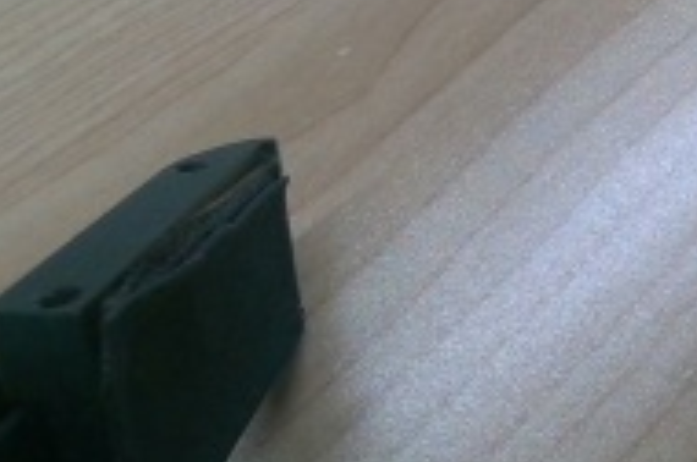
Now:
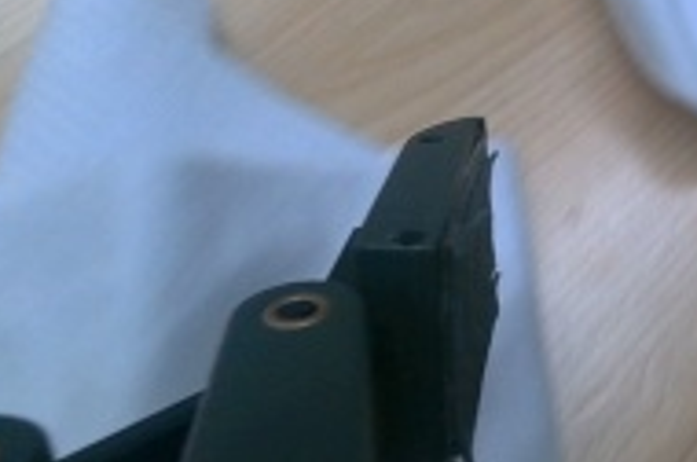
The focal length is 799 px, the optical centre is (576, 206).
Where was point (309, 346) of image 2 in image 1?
on the gripper
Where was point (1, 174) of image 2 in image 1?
out of view
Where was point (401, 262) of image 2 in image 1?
on the gripper
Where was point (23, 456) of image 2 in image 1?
on the gripper
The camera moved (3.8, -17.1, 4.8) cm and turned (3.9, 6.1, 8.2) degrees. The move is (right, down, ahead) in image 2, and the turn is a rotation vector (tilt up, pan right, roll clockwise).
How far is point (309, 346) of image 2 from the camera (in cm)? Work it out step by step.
Same point in image 1: it moves with the camera, so can't triangulate
Depth by eye ≈ 7.0 cm
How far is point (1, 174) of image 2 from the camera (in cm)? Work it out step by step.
Same point in image 1: out of view, so can't triangulate
Depth by eye ≈ 12.9 cm
